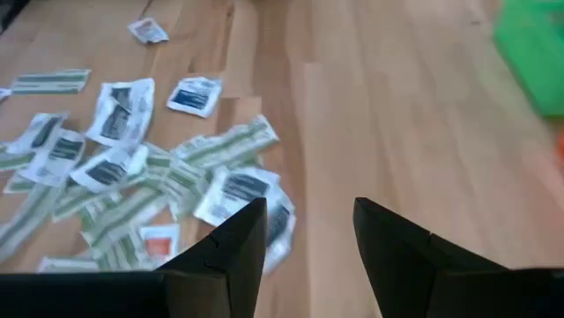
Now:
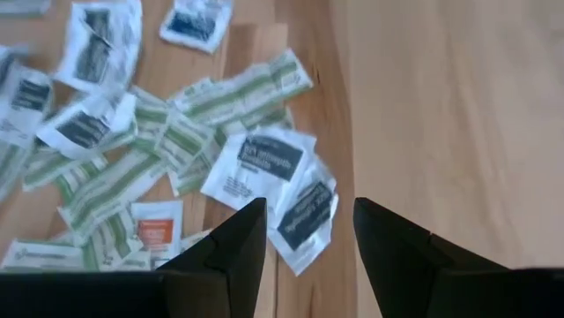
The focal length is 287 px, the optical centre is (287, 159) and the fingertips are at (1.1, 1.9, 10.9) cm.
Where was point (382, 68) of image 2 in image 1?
[328, 127]
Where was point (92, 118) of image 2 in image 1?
[113, 164]
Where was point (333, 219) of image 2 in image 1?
[292, 233]
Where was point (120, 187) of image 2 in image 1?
[131, 215]
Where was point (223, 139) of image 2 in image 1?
[211, 177]
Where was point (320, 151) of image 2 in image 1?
[282, 185]
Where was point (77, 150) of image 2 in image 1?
[101, 187]
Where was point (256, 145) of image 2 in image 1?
[235, 181]
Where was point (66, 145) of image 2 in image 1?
[93, 183]
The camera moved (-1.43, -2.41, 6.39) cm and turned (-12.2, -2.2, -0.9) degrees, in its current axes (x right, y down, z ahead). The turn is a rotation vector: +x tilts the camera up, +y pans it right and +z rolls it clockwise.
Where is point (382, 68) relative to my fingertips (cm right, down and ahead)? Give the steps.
Match in image 1: (328, 127)
Lens distortion: small
With the camera's turn undone = (328, 127) rotated by (12.2, 2.2, 0.9) degrees = (343, 63)
Parallax in x = 343 − 382 = -39 px
Pixels from centre = 343 − 287 = 56 px
Depth = (focal length × move right − pixels from centre × move ahead) ÷ parallax = (287 × (-1.43) − 56 × 6.39) ÷ (-39) = (-410.41 − 357.84) ÷ (-39) = -768.25 ÷ (-39) = 19.7 cm
Right of the camera = (x − centre x) × depth ÷ focal length = (382 − 287) × 19.7 ÷ 287 = 6.5 cm
Down from the camera = (y − centre y) × depth ÷ focal length = (68 − 159) × 19.7 ÷ 287 = -6.2 cm
Offset = (right, down, depth) − fingertips = (6.5, -6.2, 19.7) − (1.1, 1.9, 10.9) = (5.4, -8.1, 8.8) cm
Between the fingers? no
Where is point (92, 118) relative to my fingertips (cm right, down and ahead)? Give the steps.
Match in image 1: (113, 164)
Lens distortion: small
With the camera's turn undone = (113, 164) rotated by (12.2, 2.2, 0.9) degrees = (125, 100)
Parallax in x = 125 − 92 = 33 px
Pixels from centre = 125 − 287 = -162 px
Depth = (focal length × move right − pixels from centre × move ahead) ÷ parallax = (287 × (-1.43) − (-162) × 6.39) ÷ 33 = (-410.41 − (-1035.18)) ÷ 33 = 624.77 ÷ 33 = 18.9 cm
Right of the camera = (x − centre x) × depth ÷ focal length = (92 − 287) × 18.9 ÷ 287 = -12.8 cm
Down from the camera = (y − centre y) × depth ÷ focal length = (118 − 159) × 18.9 ÷ 287 = -2.7 cm
Offset = (right, down, depth) − fingertips = (-12.8, -2.7, 18.9) − (1.1, 1.9, 10.9) = (-13.9, -4.6, 8.0) cm
Between the fingers? no
